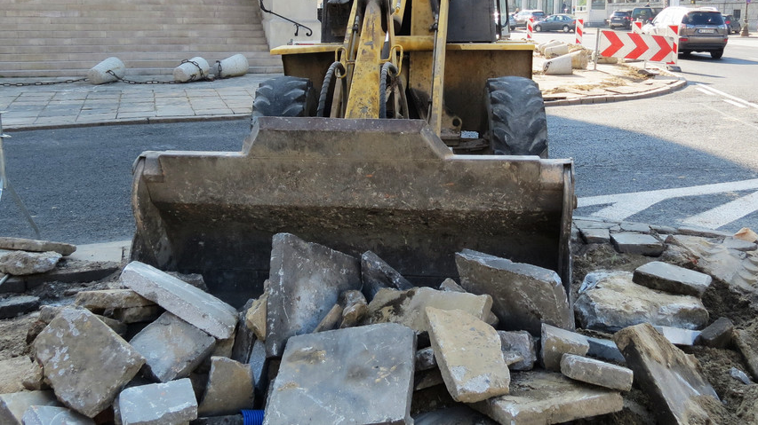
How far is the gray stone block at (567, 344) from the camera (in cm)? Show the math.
Opposite edges: (540, 347), (589, 347)
Physical size ≈ 19.7 cm
Size in pixels = 589 − 540 = 49 px
Focal length ≈ 750 px
Distance from the camera = focal length × physical size / size in pixels = 750 × 19.7 / 49 = 301.5 cm
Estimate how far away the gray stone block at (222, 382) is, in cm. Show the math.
Opposite edges: (221, 356), (221, 415)
Physical size ≈ 22.8 cm
Size in pixels = 415 − 356 = 59 px
Distance from the camera = focal length × physical size / size in pixels = 750 × 22.8 / 59 = 289.8 cm
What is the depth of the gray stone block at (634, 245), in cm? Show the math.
Opposite edges: (611, 240), (664, 247)
Physical size ≈ 35.7 cm
Size in pixels = √((664 − 611)² + (247 − 240)²) = 53 px
Distance from the camera = focal length × physical size / size in pixels = 750 × 35.7 / 53 = 505.2 cm
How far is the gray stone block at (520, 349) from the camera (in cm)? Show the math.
Opposite edges: (517, 330), (517, 370)
Physical size ≈ 16.3 cm
Size in pixels = 370 − 330 = 40 px
Distance from the camera = focal length × physical size / size in pixels = 750 × 16.3 / 40 = 305.6 cm
